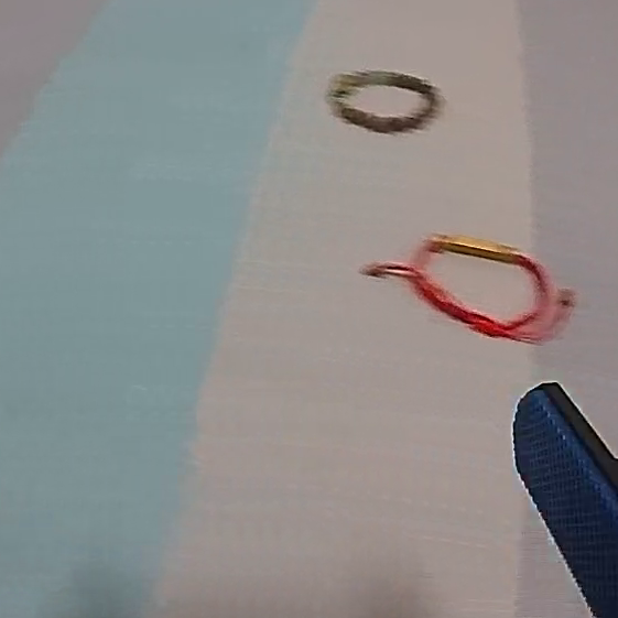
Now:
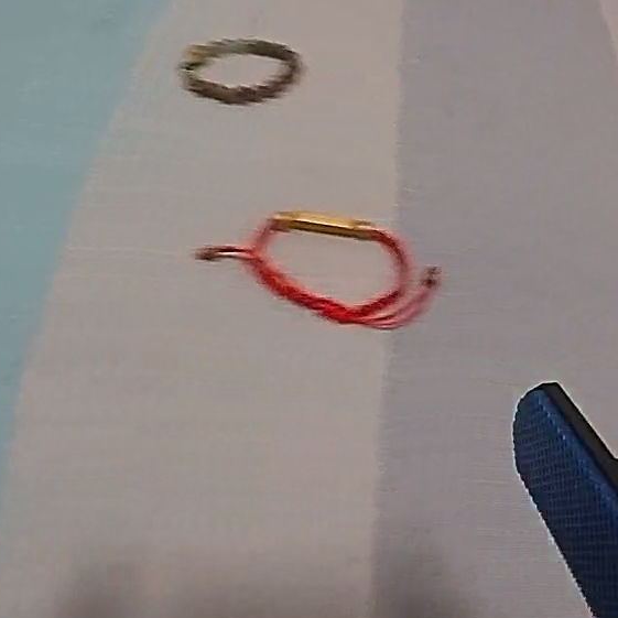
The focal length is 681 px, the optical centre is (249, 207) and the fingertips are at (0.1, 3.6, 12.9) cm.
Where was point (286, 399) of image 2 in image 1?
[450, 404]
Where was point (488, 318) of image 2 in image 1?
[613, 338]
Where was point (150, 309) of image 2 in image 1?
[323, 320]
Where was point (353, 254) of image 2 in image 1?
[500, 276]
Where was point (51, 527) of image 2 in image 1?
[236, 523]
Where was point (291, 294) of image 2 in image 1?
[449, 310]
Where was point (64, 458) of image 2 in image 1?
[248, 459]
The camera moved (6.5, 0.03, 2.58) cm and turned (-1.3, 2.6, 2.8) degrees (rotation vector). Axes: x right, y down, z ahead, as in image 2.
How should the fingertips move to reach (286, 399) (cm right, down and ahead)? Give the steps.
In image 1: (450, 404)
Lens distortion: too large to triangulate
Depth ≈ 26.3 cm
Right of the camera ≈ 1.5 cm
Down from the camera ≈ 7.6 cm
Offset = (right, down, depth) − fingertips = (1.5, 7.6, 26.3) − (0.1, 3.6, 12.9) = (1.4, 4.0, 13.4) cm
Between the fingers? no
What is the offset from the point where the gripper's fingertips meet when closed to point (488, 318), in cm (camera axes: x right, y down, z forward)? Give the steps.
In image 1: (613, 338)
Lens distortion: too large to triangulate
Depth ≈ 28.2 cm
Right of the camera ≈ 10.5 cm
Down from the camera ≈ 4.9 cm
Offset = (right, down, depth) − fingertips = (10.5, 4.9, 28.2) − (0.1, 3.6, 12.9) = (10.4, 1.3, 15.3) cm
Between the fingers? no
